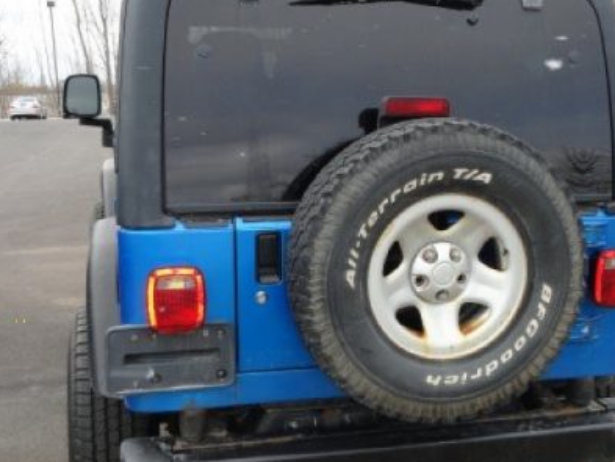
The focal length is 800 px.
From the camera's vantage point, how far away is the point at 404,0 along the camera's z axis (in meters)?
2.66

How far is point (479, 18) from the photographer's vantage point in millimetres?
2711

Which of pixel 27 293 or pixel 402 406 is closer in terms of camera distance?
pixel 402 406

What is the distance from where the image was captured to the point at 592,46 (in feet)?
9.16

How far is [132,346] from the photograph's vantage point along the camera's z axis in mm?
2446

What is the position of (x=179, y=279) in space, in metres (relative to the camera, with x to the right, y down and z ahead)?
(-0.39, 0.15, 2.44)

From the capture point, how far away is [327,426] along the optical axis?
262 cm

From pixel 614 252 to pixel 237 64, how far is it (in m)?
1.43

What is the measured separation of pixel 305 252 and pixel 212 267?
36 centimetres

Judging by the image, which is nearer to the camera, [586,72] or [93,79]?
[586,72]

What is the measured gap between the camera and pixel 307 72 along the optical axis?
2.56 m

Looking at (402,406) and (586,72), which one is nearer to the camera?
(402,406)

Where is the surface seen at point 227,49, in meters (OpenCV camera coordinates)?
(-0.25, -0.57, 2.52)

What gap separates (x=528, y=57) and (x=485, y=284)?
2.75ft

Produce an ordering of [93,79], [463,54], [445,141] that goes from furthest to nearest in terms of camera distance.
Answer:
[93,79]
[463,54]
[445,141]

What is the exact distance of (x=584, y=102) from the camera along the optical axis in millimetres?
2773

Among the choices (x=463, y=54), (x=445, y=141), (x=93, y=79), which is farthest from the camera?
(x=93, y=79)

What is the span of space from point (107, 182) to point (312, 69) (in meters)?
3.22

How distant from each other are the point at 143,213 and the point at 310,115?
0.61 m

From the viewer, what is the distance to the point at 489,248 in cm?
253

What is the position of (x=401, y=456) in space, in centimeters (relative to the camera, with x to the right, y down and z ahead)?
(29, 70, 247)

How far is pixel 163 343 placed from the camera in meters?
2.46

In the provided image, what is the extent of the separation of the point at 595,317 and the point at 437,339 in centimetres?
72
